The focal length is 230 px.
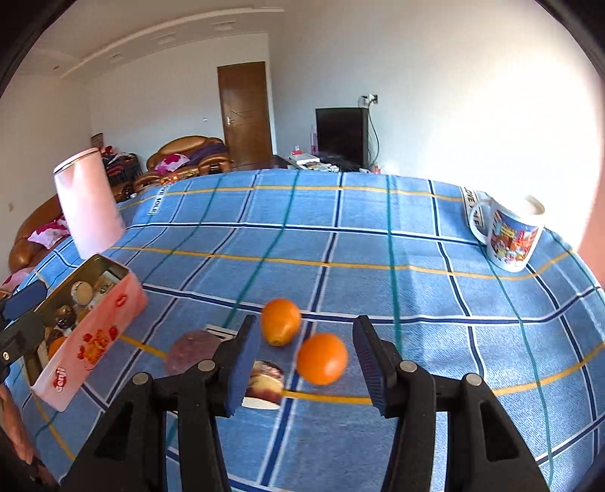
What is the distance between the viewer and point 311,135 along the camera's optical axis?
250.2cm

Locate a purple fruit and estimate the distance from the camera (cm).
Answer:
[190,349], 13.4 cm

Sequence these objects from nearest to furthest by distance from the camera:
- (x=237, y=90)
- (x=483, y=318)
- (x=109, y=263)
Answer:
(x=483, y=318) < (x=109, y=263) < (x=237, y=90)

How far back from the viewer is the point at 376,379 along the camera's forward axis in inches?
2.98

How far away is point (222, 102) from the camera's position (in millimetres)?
3279

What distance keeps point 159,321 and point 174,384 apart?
0.182 metres

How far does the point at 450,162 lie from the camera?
3.163 feet

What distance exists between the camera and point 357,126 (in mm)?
1358

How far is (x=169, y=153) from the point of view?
116.46 inches

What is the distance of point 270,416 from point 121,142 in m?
4.731

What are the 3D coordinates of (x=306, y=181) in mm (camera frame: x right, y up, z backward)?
(2, 135, -380)

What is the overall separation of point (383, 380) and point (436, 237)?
29.8 centimetres

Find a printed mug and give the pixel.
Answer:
(507, 236)

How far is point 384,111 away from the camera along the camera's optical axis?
1277mm

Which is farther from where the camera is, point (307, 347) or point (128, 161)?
point (128, 161)

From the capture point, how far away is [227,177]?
41.6 centimetres

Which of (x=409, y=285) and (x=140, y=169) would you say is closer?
(x=409, y=285)

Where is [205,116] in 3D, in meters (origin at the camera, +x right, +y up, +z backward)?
(-1.755, 2.534, -3.246)

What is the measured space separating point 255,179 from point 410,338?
1.177 feet
